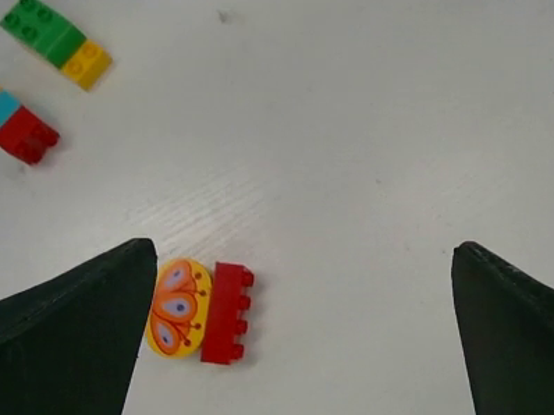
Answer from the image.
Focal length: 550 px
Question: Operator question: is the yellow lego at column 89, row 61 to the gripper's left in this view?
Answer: yes

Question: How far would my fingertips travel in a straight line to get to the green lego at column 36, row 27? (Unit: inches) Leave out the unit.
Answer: 13.1

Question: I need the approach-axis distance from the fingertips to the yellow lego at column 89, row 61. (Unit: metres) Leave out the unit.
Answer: 0.243

